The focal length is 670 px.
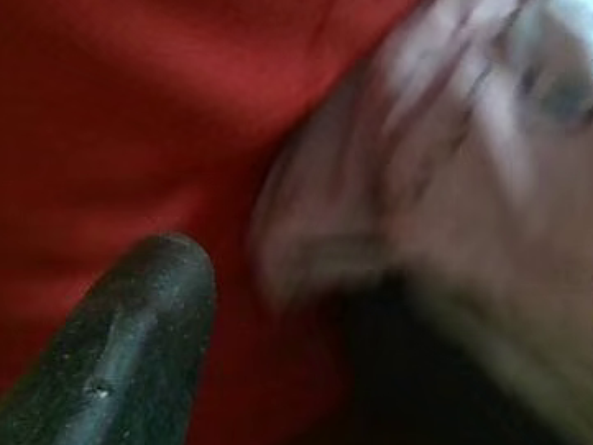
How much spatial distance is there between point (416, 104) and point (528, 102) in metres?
0.079

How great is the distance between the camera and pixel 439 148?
0.445m

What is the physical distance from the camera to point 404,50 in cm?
50.4

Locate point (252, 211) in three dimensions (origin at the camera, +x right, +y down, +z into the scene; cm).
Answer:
(-3.6, -0.9, 56.0)

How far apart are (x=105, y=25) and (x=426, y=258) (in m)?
0.255

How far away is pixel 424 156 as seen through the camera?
453 millimetres

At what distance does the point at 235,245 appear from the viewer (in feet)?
1.829

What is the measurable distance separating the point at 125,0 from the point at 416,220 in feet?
0.794

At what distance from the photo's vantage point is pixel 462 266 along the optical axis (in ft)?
1.427

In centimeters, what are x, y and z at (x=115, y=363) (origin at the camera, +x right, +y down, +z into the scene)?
(-1.8, 1.4, 6.8)

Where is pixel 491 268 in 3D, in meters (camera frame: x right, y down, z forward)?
(0.127, 0.030, 0.422)

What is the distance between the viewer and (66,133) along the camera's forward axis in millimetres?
336

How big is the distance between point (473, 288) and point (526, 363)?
7.8 cm

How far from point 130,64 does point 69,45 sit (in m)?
0.035

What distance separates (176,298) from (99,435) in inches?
0.99

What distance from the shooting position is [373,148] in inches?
19.31

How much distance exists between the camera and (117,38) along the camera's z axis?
0.992ft

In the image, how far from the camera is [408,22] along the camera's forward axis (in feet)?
1.717
